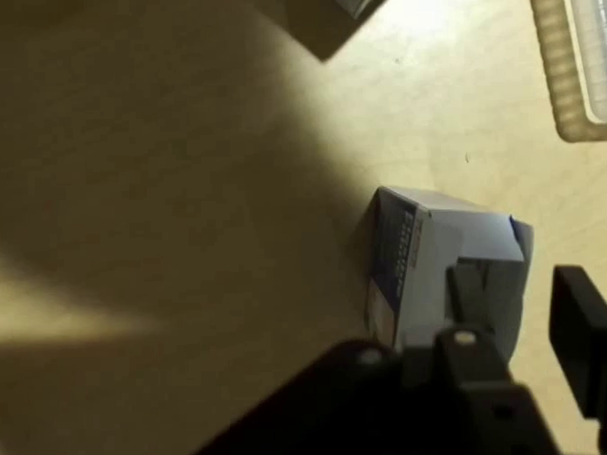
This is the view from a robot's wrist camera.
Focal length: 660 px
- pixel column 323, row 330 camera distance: 13 inches
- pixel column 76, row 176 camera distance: 13 inches
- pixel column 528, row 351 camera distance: 14 inches
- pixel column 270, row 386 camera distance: 13 inches
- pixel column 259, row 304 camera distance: 13 inches
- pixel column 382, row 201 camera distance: 13 inches
